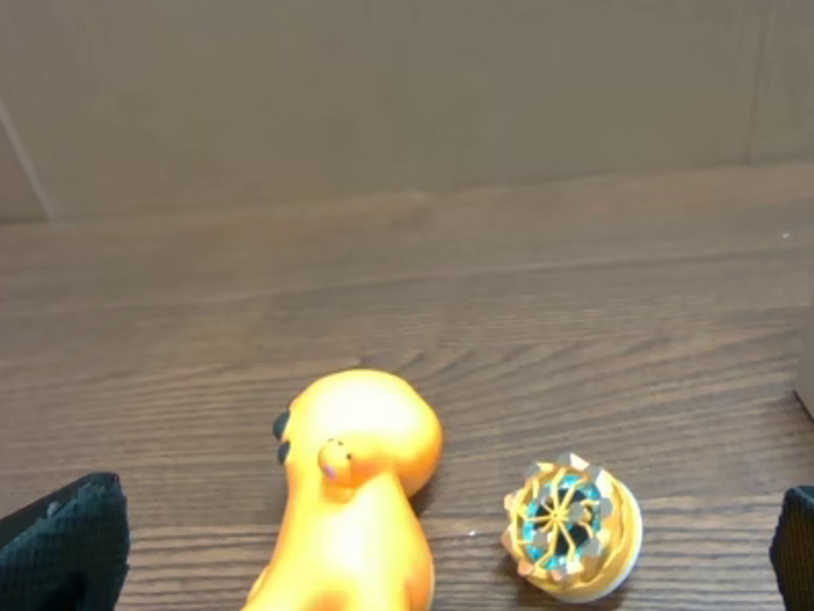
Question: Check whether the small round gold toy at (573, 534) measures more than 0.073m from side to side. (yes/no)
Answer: no

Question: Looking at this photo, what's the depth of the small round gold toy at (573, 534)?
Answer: 0.246m

